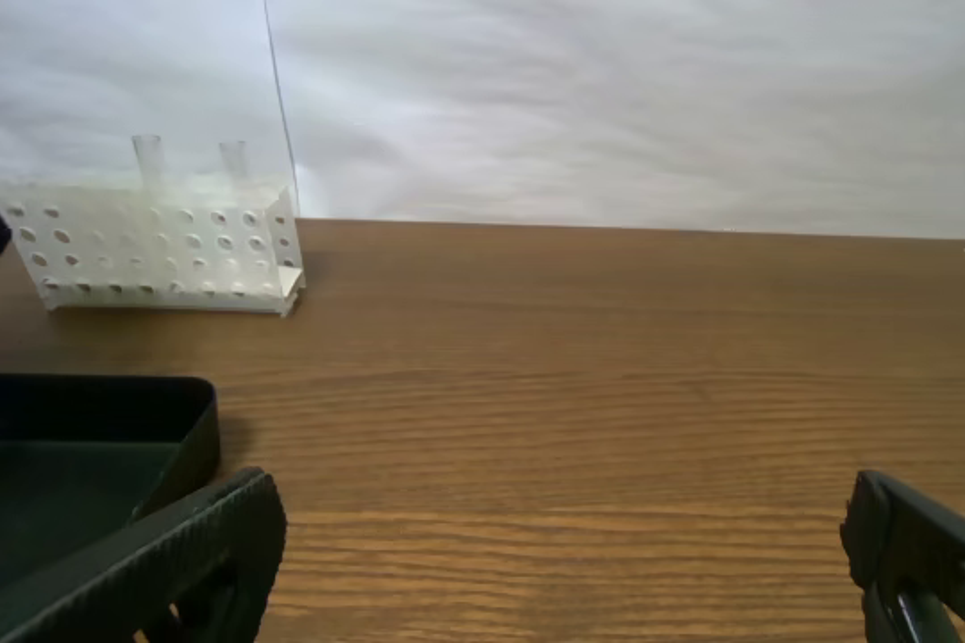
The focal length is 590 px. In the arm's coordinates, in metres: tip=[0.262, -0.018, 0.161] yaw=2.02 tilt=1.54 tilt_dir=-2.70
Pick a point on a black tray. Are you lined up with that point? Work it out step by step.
Black tray: at (106, 440)
Spot straight below the gripper: below the picture
Offset right in the picture: about -0.250 m
Offset up in the picture: about 0.178 m
Picture right, in the arm's axes = (cos(yaw), sin(yaw)) = (cos(2.02), sin(2.02)) = (-0.434, 0.901)
Picture up, in the arm's axes = (-sin(yaw), cos(yaw)) = (-0.901, -0.434)
Move = offset right * picture right + offset up * picture up = -0.250 * (-0.434, 0.901) + 0.178 * (-0.901, -0.434) = (-0.052, -0.303) m
Goal = tip + move = (0.262, -0.018) + (-0.052, -0.303) = (0.210, -0.321) m
Length of the move = sqrt((-0.052)^2 + (-0.303)^2) = 0.307 m
Lined up (within 0.02 m)? 0.307 >= 0.02, so no
